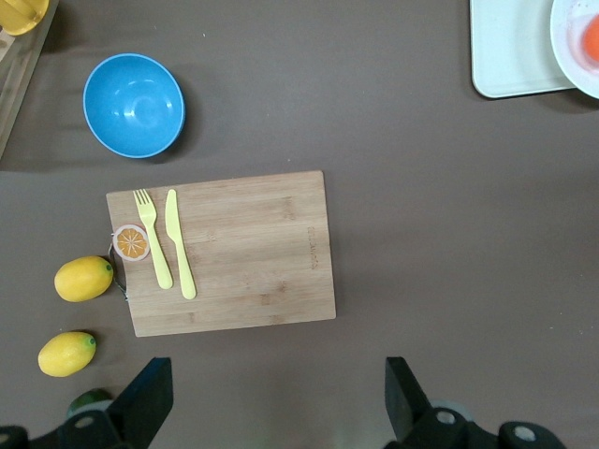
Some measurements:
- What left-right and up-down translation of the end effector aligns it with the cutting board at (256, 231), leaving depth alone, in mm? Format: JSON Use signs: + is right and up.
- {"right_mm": -60, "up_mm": 23}
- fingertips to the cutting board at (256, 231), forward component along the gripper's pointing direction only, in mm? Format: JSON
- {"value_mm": 396}
